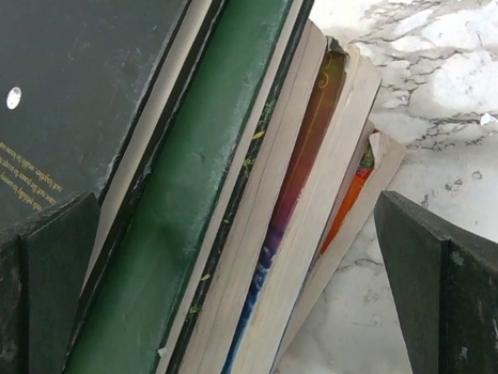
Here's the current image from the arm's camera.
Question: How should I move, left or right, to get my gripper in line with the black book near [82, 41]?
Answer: left

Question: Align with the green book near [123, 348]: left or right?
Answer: left

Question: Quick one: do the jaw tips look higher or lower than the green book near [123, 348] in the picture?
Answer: higher

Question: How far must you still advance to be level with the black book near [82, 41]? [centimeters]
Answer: 6 centimeters

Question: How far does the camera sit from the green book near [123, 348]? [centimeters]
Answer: 15 centimeters

